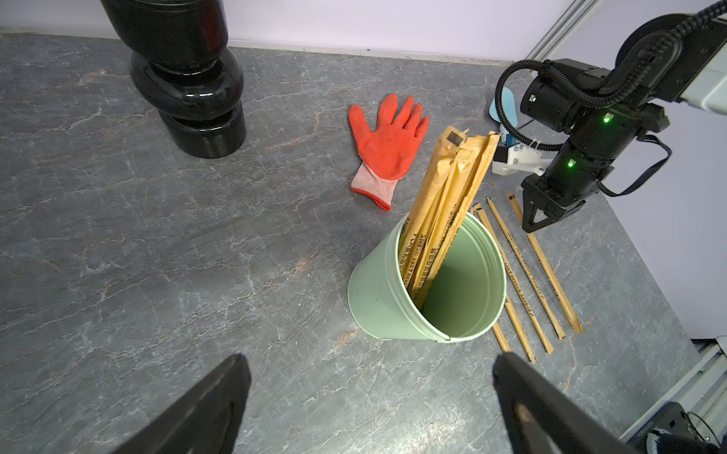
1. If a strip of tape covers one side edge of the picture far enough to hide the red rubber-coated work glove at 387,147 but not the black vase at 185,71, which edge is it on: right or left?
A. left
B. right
B
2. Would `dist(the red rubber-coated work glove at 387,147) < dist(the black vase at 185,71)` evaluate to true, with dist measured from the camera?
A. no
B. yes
A
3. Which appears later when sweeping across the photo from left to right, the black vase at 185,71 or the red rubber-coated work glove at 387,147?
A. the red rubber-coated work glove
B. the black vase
A
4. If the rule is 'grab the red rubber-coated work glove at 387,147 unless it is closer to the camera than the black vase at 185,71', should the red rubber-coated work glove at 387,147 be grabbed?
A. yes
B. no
A
